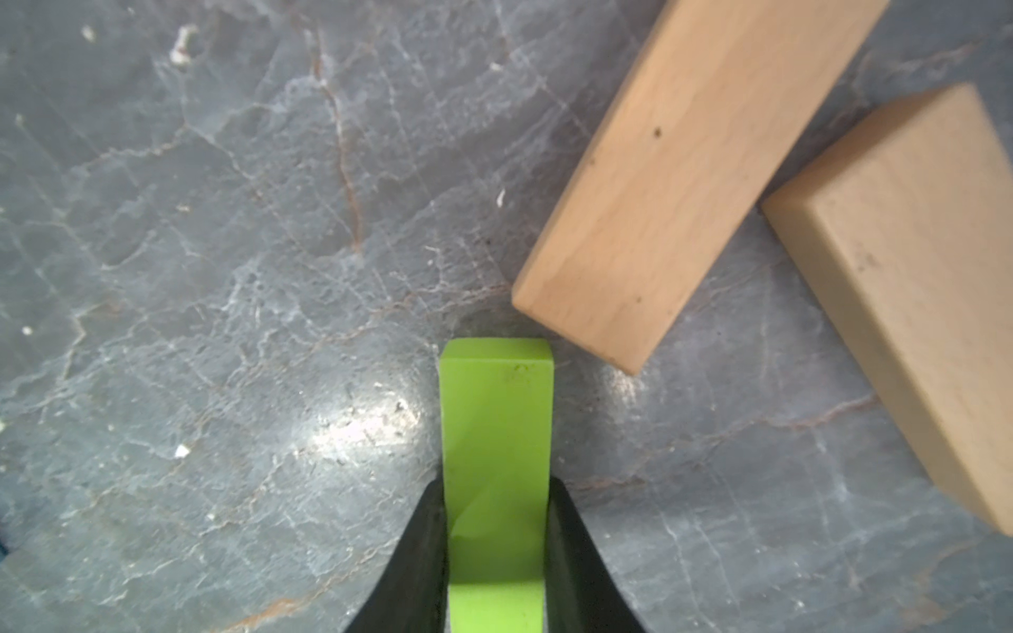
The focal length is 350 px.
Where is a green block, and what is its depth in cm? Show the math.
Position in the image: (494, 372)
Endpoints: (444, 485), (548, 485)
Apparent size = 548 − 444 = 104 px
Real size ≈ 2.4 cm
Distance from the camera = focal length × real size ÷ apparent size = 350 × 2.4 ÷ 104 = 8.1 cm
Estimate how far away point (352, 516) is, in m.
0.10
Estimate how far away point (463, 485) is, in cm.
8.0
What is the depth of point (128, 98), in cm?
7.8
